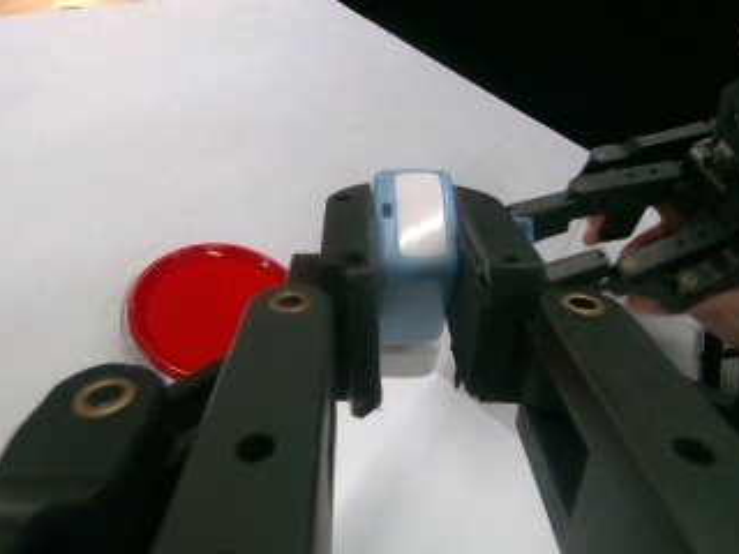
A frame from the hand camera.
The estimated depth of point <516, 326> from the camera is 3 in.
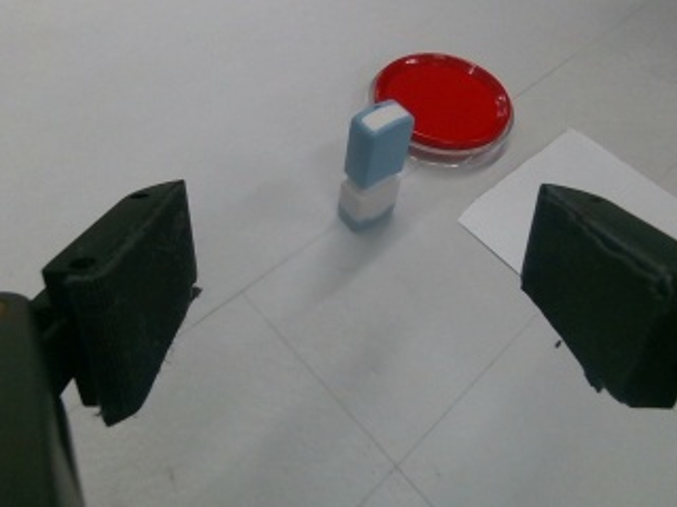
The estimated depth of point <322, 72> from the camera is 11 in.
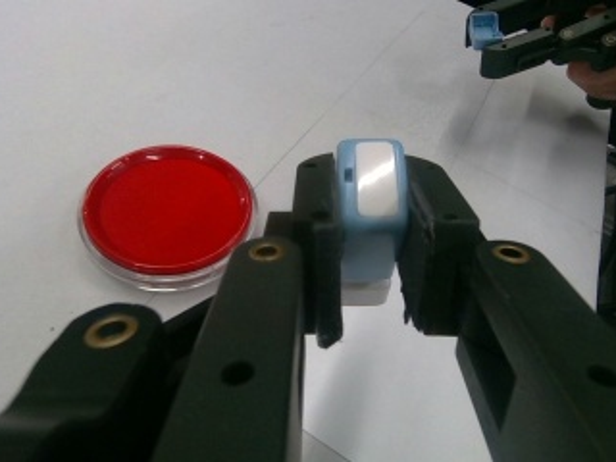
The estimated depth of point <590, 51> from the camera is 9 in.
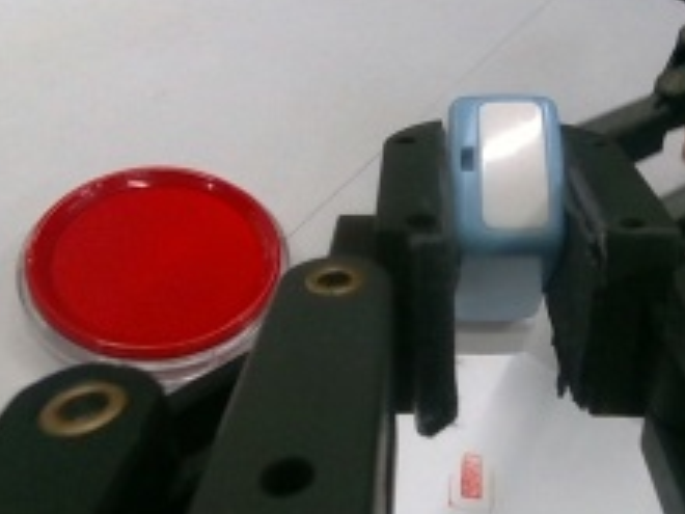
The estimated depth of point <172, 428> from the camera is 3 in.
